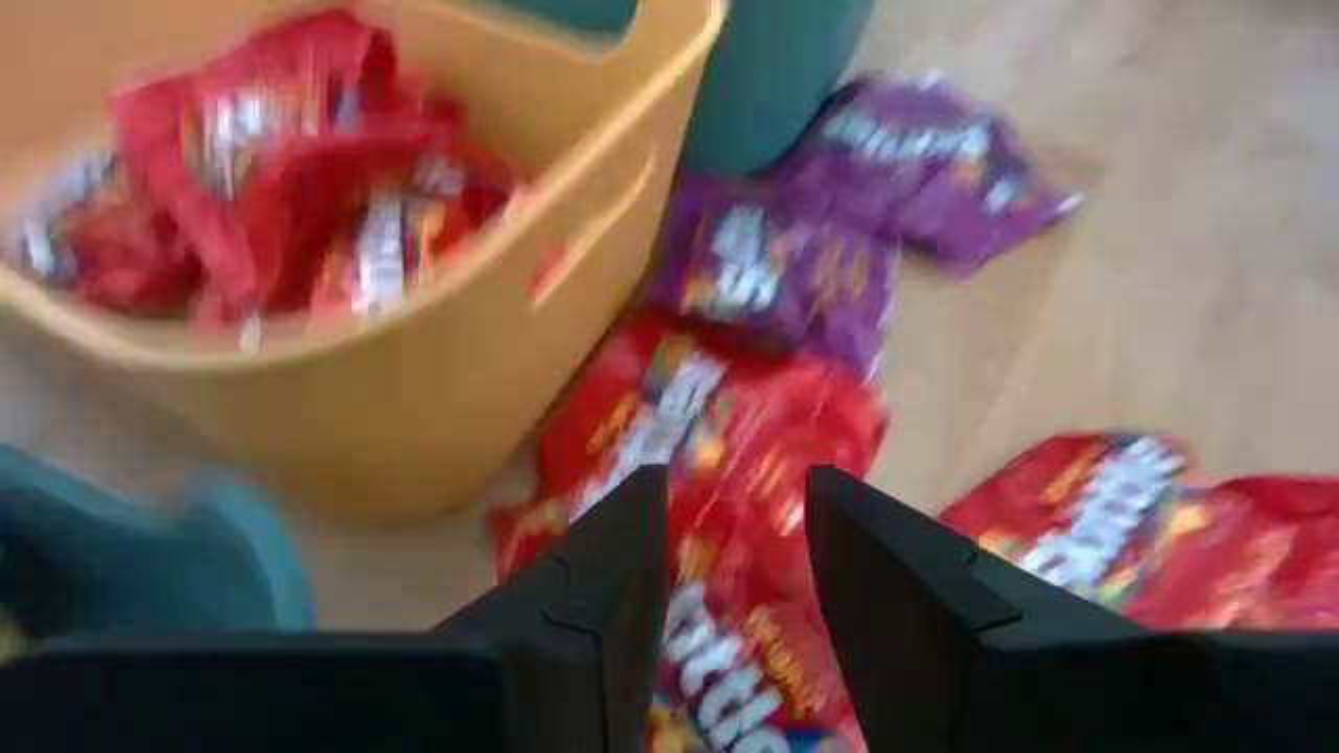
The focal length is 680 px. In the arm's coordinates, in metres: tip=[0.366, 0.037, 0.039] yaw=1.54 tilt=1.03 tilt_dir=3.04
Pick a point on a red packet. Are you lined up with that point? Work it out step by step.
Red packet: at (712, 450)
Going straight down, the gripper lands at: (711, 572)
Offset right in the image ≈ 0.002 m
Offset up in the image ≈ 0.031 m
Image right, in the arm's axes = (cos(yaw), sin(yaw)) = (cos(1.54), sin(1.54)) = (0.031, 1.000)
Image up, in the arm's axes = (-sin(yaw), cos(yaw)) = (-1.000, 0.031)
Move = offset right * image right + offset up * image up = 0.002 * (0.031, 1.000) + 0.031 * (-1.000, 0.031) = (-0.031, 0.003) m
New position = tip + move = (0.366, 0.037) + (-0.031, 0.003) = (0.335, 0.040) m
Distance to move = sqrt((-0.031)^2 + 0.003^2) = 0.031 m
Lined up (within 0.02 m)? 0.031 >= 0.02, so no
